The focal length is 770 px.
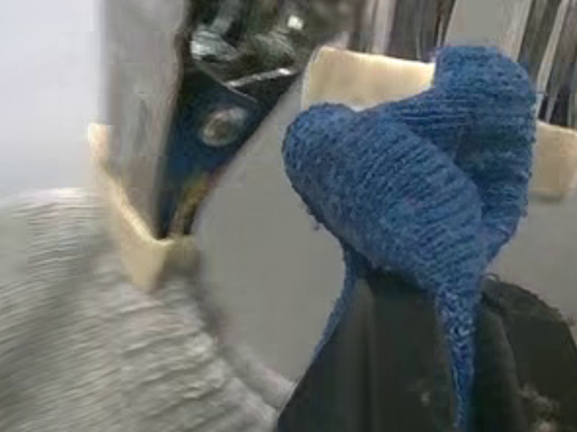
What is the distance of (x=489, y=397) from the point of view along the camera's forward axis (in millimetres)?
71

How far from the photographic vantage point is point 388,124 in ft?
0.284

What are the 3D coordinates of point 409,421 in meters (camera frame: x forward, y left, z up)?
(0.063, -0.010, -0.017)

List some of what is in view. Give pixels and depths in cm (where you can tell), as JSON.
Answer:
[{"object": "grey sock", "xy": [20, 429]}, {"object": "blue sock", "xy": [421, 163], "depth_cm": 8.2}, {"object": "clip", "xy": [155, 75]}]

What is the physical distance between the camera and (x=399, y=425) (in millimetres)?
63

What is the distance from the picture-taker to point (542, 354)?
0.075 m

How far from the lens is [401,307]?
74 millimetres

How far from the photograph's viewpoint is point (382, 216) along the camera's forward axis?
0.268 ft

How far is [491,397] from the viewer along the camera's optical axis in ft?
0.232

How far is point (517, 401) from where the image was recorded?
68 millimetres

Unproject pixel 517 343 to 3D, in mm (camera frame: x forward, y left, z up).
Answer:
(76, -23, -13)
